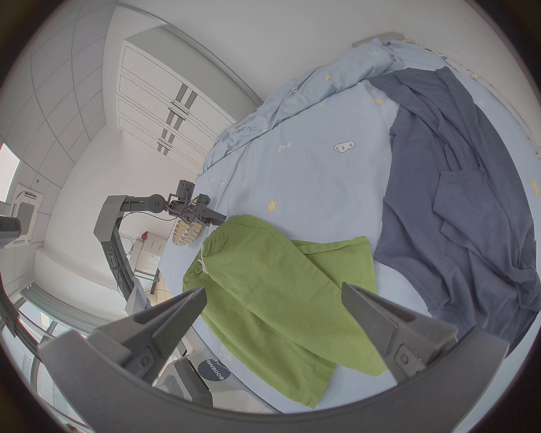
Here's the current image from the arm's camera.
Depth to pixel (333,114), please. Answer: 38.3 cm
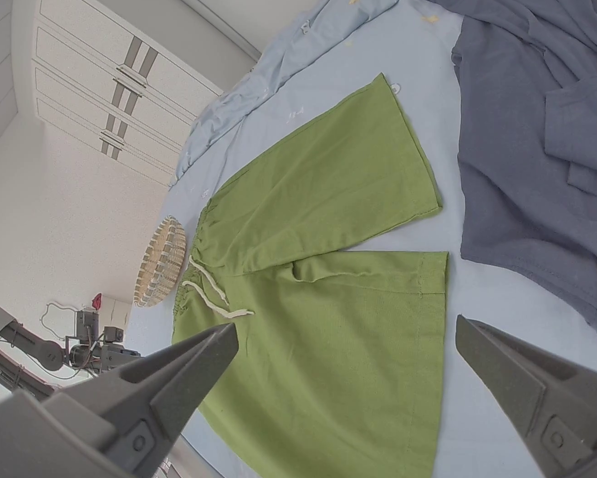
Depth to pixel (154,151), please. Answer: 184.8 cm
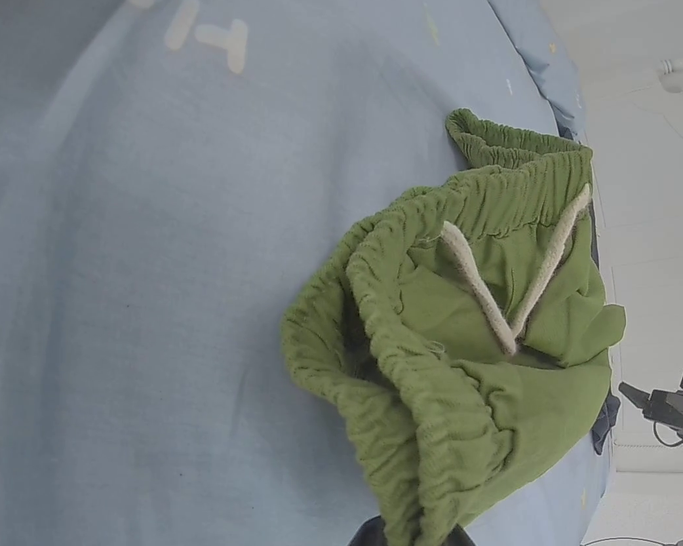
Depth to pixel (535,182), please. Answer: 12.3 cm
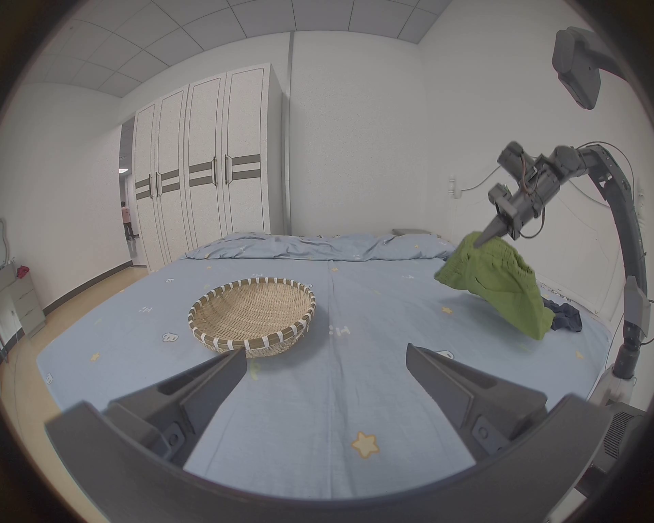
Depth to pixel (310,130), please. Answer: 157.3 cm
